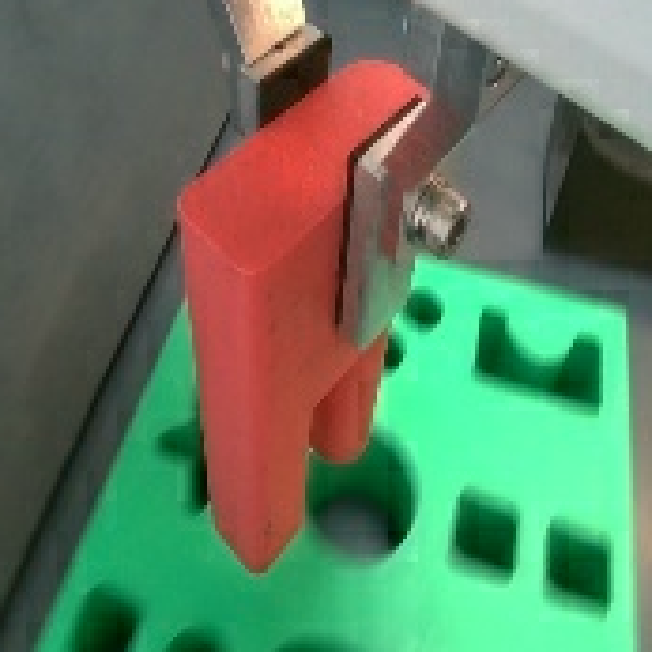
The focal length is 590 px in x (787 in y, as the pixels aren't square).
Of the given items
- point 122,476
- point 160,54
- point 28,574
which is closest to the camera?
point 122,476

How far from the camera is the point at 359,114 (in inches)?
5.44

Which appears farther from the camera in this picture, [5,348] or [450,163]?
[450,163]

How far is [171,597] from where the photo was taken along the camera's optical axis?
0.783ft

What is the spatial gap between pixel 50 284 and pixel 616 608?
308mm

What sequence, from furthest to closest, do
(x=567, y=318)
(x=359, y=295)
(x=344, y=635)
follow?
(x=567, y=318), (x=344, y=635), (x=359, y=295)

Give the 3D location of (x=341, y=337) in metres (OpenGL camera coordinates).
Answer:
(0.004, -0.002, -0.145)

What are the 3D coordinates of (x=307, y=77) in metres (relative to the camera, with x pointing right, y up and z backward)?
(-0.005, 0.043, -0.139)

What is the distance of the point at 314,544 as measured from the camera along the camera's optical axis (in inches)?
9.94

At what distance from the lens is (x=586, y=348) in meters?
0.32

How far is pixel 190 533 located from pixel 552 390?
204 millimetres

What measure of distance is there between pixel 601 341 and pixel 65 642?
277 millimetres

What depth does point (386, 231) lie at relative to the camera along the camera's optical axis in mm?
119

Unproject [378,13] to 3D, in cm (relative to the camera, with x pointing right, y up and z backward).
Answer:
(4.8, 21.8, -57.1)

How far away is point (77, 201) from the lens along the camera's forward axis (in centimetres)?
35.5

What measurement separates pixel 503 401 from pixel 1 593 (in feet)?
0.85

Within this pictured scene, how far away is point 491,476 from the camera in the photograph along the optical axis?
0.27 meters

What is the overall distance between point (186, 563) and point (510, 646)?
13.6 cm

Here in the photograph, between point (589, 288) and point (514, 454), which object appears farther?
point (589, 288)

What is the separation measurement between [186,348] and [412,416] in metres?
0.12

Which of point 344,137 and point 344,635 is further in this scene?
point 344,635

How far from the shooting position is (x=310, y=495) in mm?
300

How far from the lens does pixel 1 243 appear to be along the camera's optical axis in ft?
1.03
